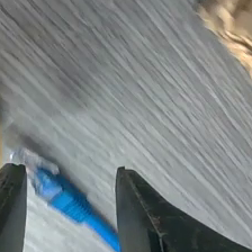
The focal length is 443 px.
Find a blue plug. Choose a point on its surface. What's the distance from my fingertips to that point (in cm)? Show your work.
Where the fingertips would meet: at (69, 177), depth ≈ 14.9 cm
Blue plug: at (65, 203), depth ≈ 18.2 cm
Ahead = object depth − fingertip depth = 18.2 − 14.9 = 3.3 cm
Right of the fingertips ≈ -0.2 cm
Down from the fingertips ≈ 1.5 cm
Total distance = √(ahead² + right² + down²) = √(3.3² + (-0.2)² + 1.5²) = 3.6 cm
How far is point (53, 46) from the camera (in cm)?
15.8
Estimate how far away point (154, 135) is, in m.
0.19
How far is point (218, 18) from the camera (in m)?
0.15
